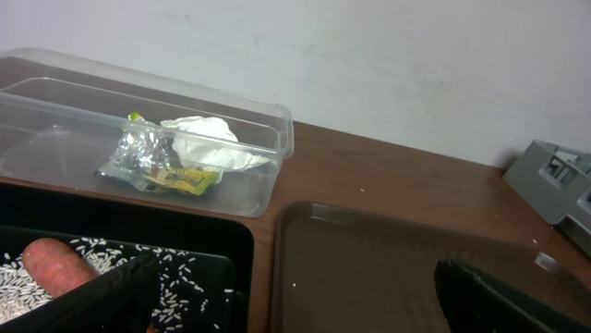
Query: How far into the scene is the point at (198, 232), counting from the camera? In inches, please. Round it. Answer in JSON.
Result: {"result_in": 11}
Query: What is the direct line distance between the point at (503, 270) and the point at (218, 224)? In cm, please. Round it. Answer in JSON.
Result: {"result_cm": 36}
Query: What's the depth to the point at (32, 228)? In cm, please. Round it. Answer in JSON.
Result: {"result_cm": 26}
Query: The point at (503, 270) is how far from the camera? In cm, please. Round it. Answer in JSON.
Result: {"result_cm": 38}
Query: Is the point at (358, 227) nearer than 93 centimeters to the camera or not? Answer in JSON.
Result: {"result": true}
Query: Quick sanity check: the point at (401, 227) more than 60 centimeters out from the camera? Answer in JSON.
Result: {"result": false}
